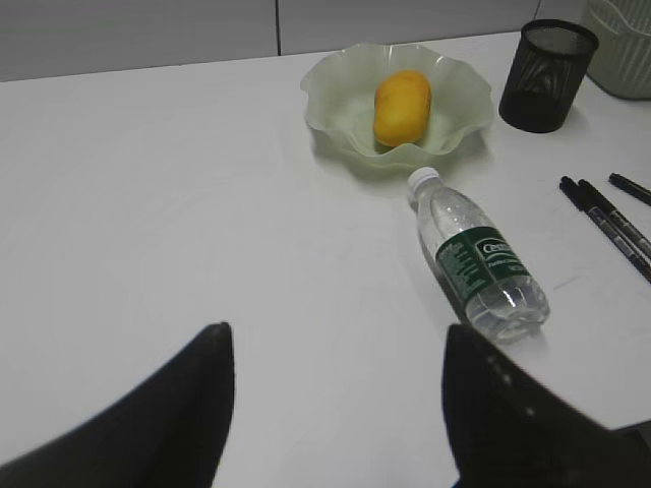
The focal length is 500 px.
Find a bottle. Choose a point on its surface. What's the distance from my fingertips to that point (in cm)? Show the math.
Where the fingertips would meet: pixel (334, 357), depth: about 12.0 cm
Bottle: pixel (478, 259), depth: about 38.8 cm
Forward = object depth - fingertip depth = 38.8 - 12.0 = 26.8 cm
Right of the fingertips: about 11.6 cm
Down from the fingertips: about -0.5 cm
Distance = sqrt(forward^2 + right^2 + down^2) = sqrt(26.8^2 + 11.6^2 + (-0.5)^2) = 29.2 cm
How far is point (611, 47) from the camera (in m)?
0.62
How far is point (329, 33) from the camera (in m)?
0.70
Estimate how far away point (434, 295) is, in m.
0.43
